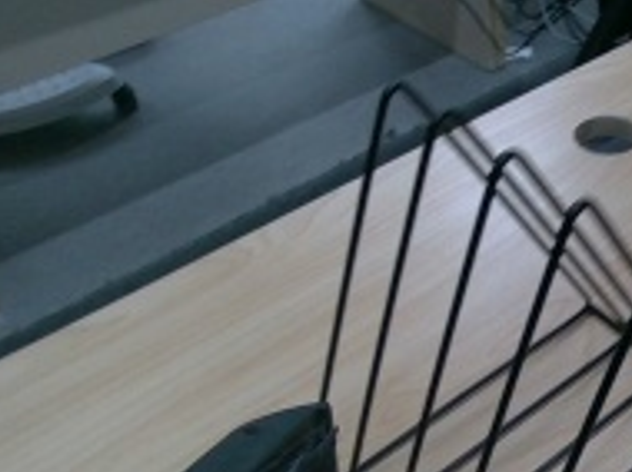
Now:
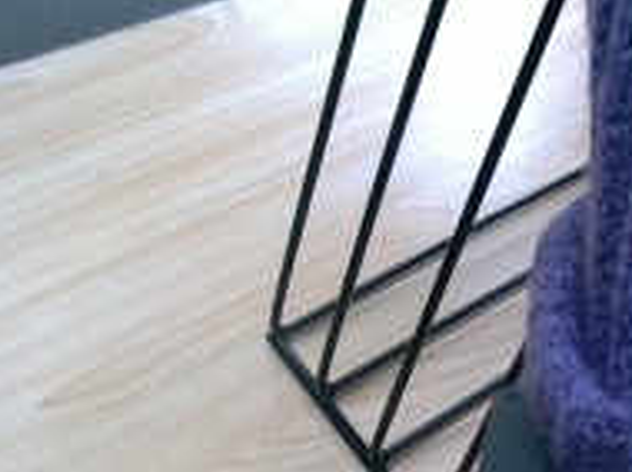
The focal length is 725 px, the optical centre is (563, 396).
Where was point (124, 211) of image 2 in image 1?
[195, 414]
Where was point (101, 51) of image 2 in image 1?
[172, 284]
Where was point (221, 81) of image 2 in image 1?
[260, 299]
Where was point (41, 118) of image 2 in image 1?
[133, 344]
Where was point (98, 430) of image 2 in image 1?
out of view
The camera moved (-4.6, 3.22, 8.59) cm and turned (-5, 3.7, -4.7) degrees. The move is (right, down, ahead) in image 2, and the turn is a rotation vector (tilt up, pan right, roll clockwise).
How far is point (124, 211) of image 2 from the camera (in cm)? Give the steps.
Match in image 1: (195, 414)
Lens distortion: small
Corrected for the turn = (195, 414) rotated by (5, -3.7, 4.7) degrees = (135, 317)
Disparity in y = 317 - 211 = 106 px
Pixels from centre = 317 - 396 = -79 px
Depth = (focal length * move down - pixels from centre * move ahead) / disparity = (725 * 3.22 - (-79) * 8.59) / 106 = (2334.5 - (-678.61)) / 106 = 3013.11 / 106 = 28.4 cm
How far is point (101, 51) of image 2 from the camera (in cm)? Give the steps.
Match in image 1: (172, 284)
Lens distortion: small
Corrected for the turn = (172, 284) rotated by (5, -3.7, 4.7) degrees = (115, 177)
Disparity in y = 177 - 51 = 126 px
Pixels from centre = 177 - 396 = -219 px
Depth = (focal length * move down - pixels from centre * move ahead) / disparity = (725 * 3.22 - (-219) * 8.59) / 126 = (2334.5 - (-1881.21)) / 126 = 4215.71 / 126 = 33.5 cm
